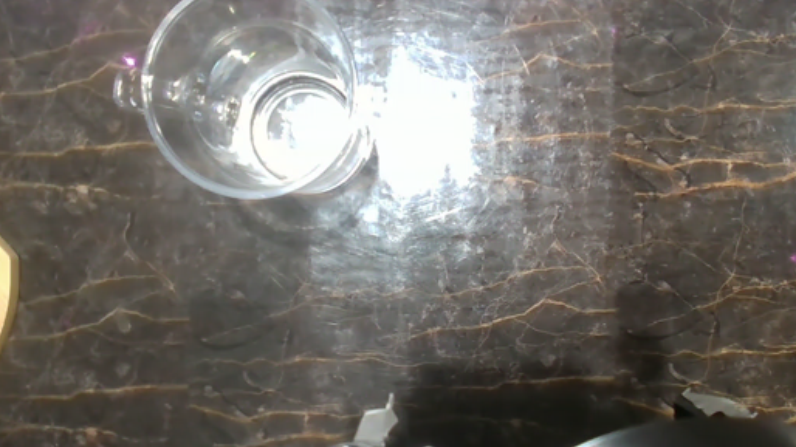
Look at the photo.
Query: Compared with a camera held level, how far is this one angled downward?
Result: roughly 88°
